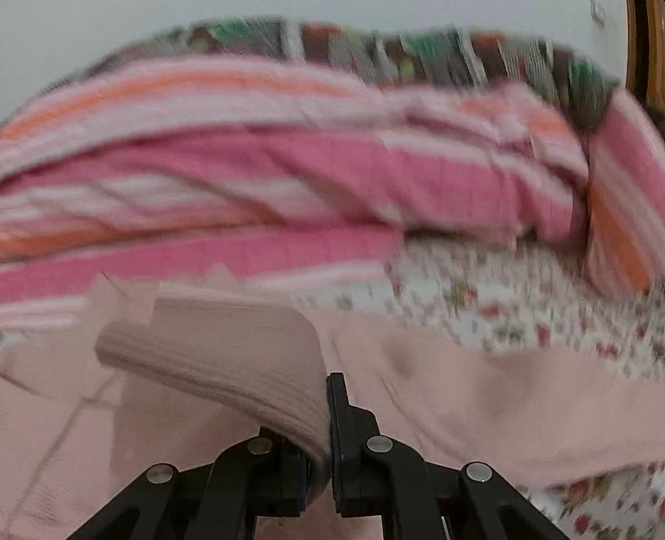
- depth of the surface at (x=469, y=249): 38.3 cm
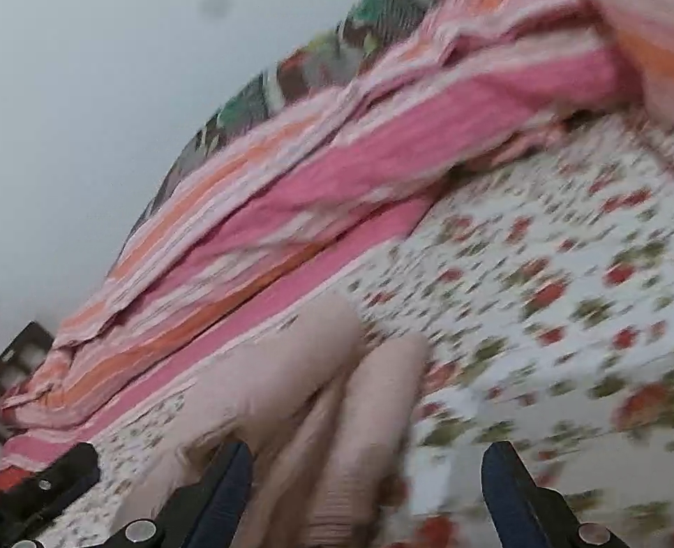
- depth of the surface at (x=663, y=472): 9.9 cm
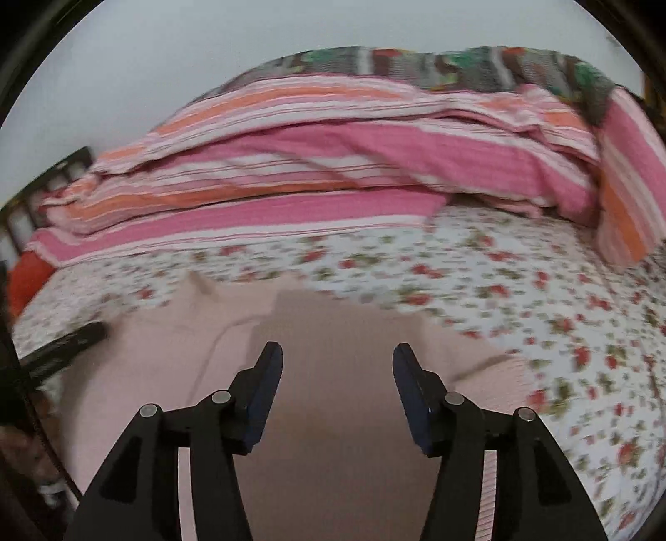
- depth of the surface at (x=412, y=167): 30.4 cm
